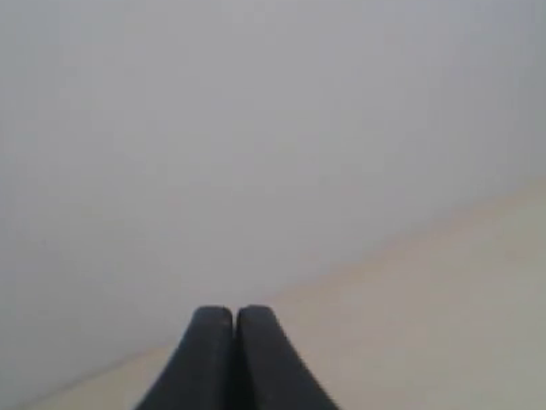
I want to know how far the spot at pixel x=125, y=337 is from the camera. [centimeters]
Estimated at 71.0 centimeters.
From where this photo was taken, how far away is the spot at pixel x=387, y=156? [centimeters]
Roughly 67.9 centimeters from the viewpoint.
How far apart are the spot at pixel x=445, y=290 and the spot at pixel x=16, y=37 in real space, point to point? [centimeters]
I'd say 43.4 centimeters.
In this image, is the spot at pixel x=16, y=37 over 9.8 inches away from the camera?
yep
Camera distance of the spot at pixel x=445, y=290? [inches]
Approximately 23.0 inches.
